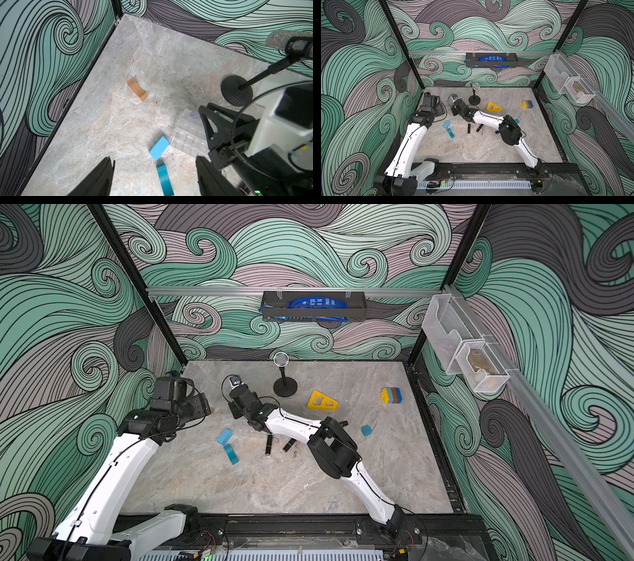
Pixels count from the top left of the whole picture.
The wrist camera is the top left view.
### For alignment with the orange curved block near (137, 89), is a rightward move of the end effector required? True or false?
False.

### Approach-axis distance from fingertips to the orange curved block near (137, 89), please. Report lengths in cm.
27.3

